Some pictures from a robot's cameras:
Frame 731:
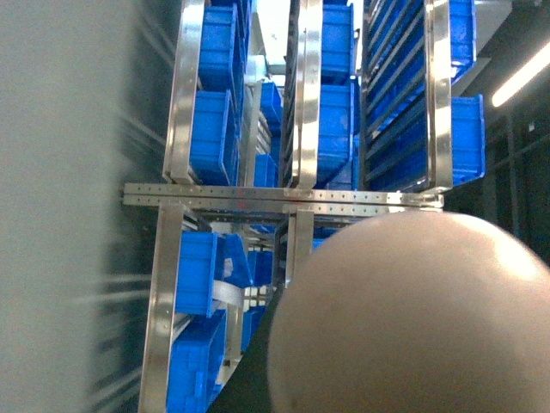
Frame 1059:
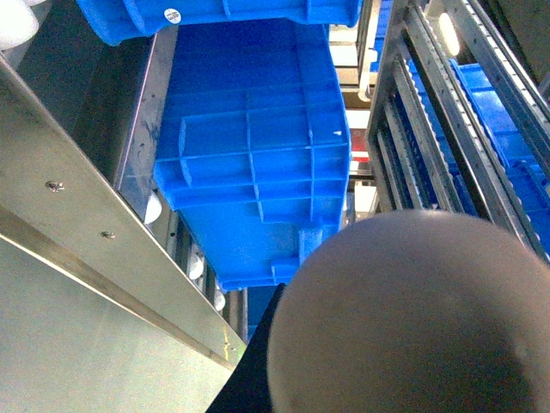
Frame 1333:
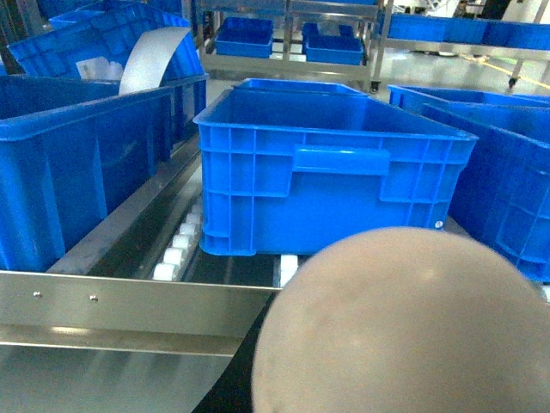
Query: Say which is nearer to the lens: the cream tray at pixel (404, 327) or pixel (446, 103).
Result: cream tray at pixel (404, 327)
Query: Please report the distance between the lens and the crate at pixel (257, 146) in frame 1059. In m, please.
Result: 0.27
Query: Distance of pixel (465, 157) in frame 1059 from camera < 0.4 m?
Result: no
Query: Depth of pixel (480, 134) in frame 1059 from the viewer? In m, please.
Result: 0.67
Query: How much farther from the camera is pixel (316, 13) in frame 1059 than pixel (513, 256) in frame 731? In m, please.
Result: 0.15
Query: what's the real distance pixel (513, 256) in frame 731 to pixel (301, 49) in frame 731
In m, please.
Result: 1.57
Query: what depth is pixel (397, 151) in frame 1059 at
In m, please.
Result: 1.05
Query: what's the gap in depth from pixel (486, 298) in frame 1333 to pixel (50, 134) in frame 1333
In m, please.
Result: 0.27
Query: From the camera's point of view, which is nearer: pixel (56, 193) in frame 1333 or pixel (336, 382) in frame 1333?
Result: pixel (336, 382) in frame 1333
